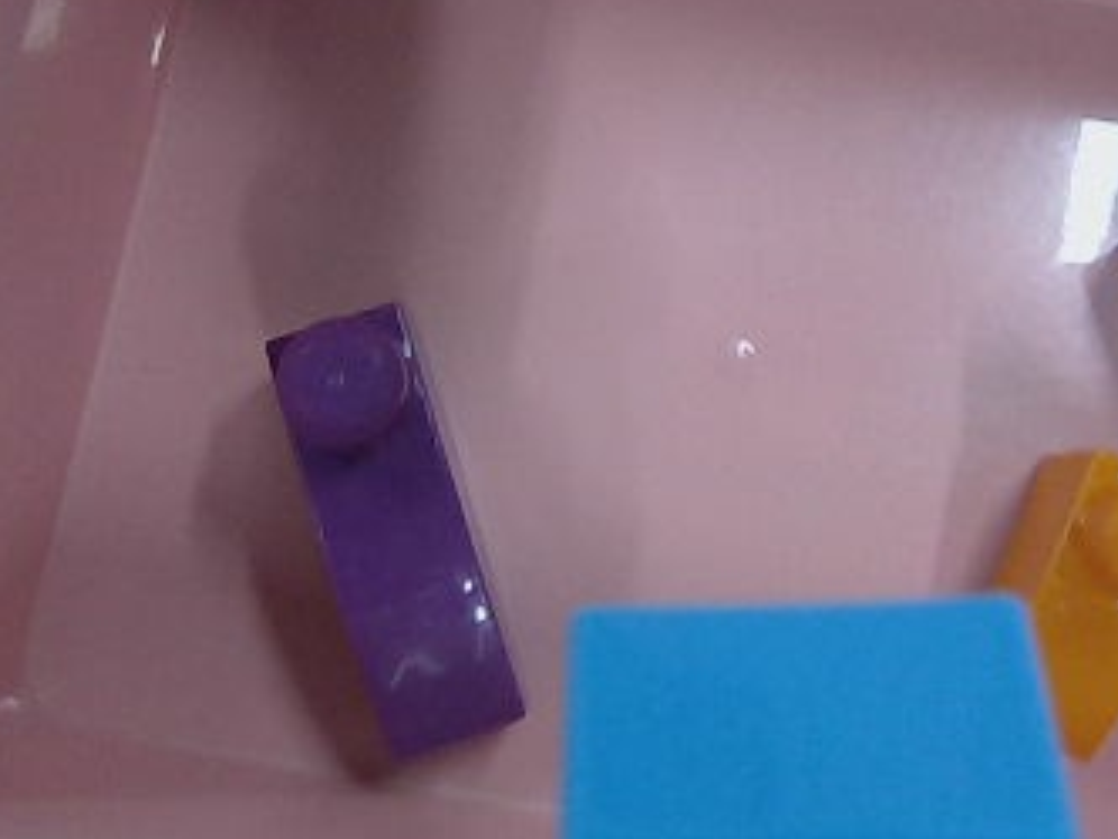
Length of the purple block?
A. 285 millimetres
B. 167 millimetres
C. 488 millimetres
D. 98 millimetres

D

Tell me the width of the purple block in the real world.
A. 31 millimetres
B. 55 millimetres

A

